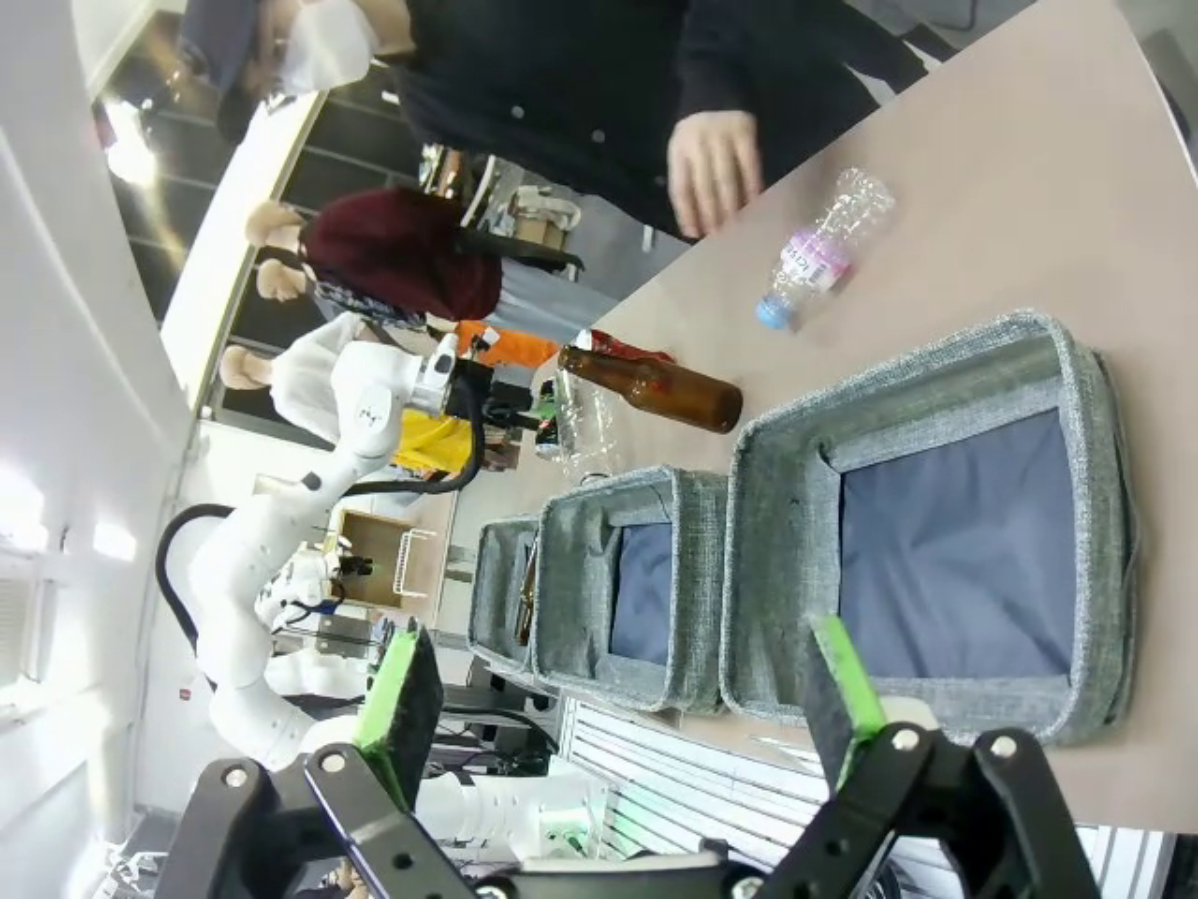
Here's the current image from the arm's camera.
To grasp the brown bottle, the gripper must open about 5.3 centimetres.
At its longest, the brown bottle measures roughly 19.4 centimetres.
